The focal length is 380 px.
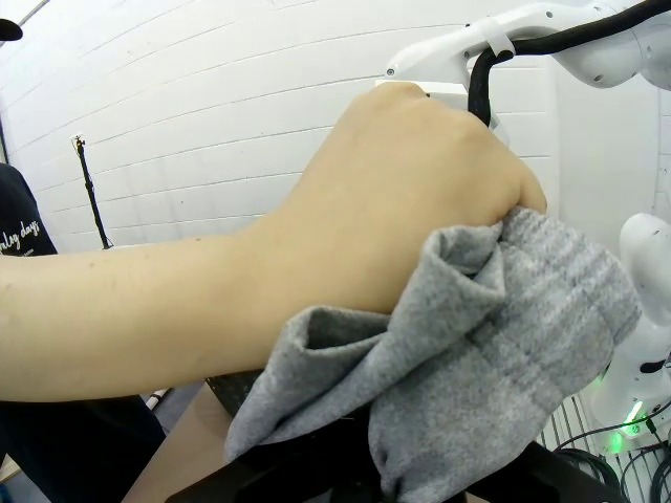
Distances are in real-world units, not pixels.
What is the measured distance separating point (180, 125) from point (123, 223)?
0.793 meters

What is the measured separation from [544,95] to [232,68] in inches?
57.16

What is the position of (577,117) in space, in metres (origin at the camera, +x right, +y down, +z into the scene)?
(1.033, -0.588, 1.301)

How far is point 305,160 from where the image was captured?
1.720m

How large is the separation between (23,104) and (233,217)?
200.0cm

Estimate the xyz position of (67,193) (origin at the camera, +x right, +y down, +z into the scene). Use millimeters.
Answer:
(-1863, -438, 2161)

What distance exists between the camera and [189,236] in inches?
80.23

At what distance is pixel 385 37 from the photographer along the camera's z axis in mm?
1447

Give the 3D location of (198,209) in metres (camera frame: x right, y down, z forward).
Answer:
(-0.733, -0.254, 1.951)

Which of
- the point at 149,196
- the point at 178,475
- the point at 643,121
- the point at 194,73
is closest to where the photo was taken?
the point at 178,475

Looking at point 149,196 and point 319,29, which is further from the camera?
point 149,196

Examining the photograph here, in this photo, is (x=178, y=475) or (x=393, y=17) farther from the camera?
(x=393, y=17)

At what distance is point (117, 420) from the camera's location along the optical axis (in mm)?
486

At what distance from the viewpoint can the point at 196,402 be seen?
62.5 cm

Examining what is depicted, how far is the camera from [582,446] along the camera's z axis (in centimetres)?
53.6

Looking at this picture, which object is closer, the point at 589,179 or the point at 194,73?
the point at 589,179

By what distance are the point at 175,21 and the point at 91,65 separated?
67.1cm

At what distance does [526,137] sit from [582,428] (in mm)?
1308

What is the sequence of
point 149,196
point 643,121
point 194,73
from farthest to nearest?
point 149,196, point 194,73, point 643,121

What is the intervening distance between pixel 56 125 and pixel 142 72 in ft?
2.872

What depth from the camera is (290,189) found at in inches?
70.25

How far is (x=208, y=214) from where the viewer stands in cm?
194.5

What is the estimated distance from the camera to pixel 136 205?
80.67 inches
